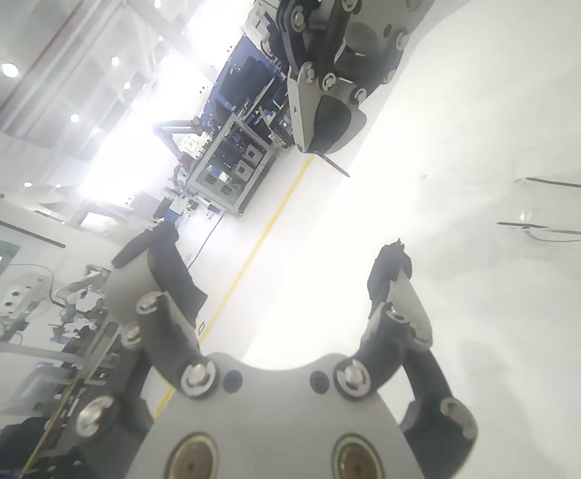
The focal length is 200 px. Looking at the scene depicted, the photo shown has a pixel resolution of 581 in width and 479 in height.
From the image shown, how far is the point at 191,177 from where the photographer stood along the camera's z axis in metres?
2.869

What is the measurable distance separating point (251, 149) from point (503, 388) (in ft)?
10.974

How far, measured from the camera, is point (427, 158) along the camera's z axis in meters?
0.325

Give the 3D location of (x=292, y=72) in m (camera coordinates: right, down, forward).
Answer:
(0.008, -0.109, 0.133)

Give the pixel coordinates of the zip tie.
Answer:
(332, 163)

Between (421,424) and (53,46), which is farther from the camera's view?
(53,46)

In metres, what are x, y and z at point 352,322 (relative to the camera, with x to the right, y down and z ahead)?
(0.102, 0.119, 0.286)

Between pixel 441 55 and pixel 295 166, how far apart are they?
2.185 m

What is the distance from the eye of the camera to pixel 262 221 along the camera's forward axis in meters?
2.486

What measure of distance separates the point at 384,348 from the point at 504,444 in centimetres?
18.6

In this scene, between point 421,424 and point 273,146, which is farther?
point 273,146

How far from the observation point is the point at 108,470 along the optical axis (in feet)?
0.174

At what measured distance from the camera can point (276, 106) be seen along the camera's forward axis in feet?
9.742

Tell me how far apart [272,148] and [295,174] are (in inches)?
41.16

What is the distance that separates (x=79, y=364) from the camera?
2918mm

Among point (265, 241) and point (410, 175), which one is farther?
point (265, 241)

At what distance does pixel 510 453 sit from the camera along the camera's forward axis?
0.145 metres

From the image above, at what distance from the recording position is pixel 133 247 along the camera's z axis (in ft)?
0.303
